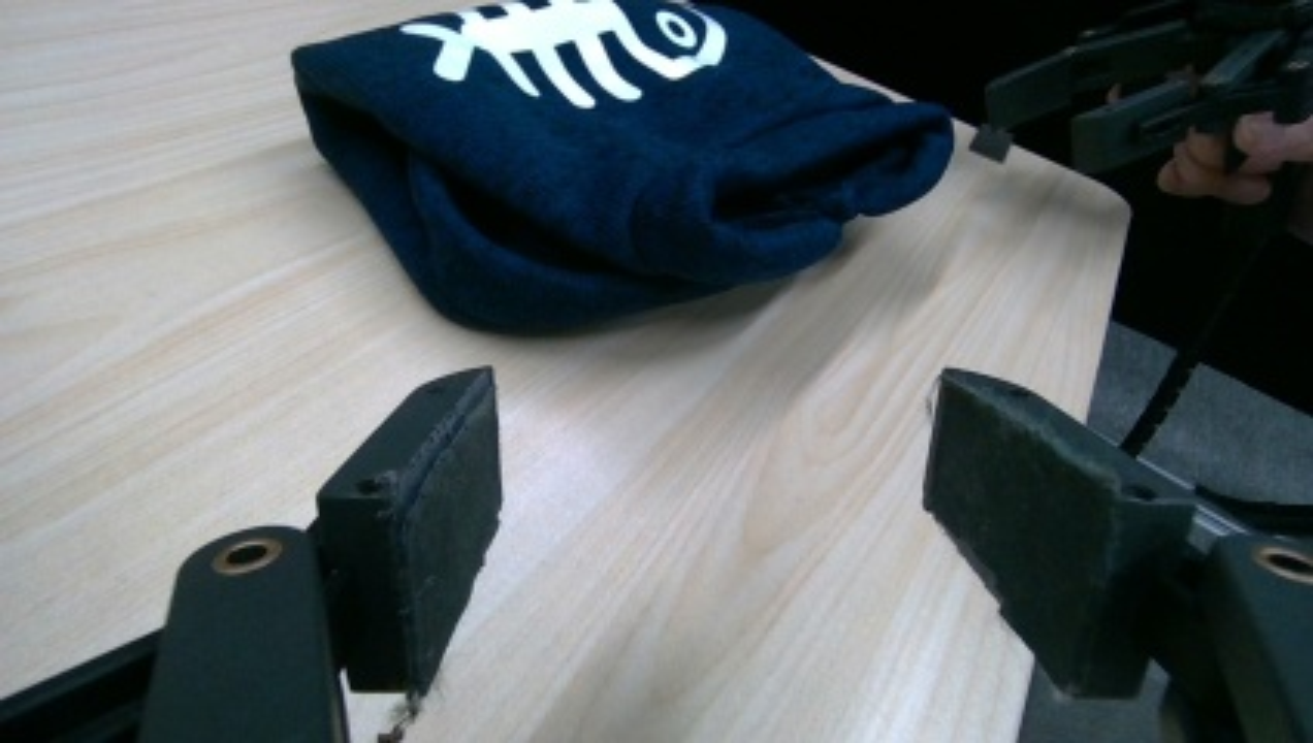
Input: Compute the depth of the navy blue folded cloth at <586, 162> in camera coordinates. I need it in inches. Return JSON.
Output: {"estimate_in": 7.7}
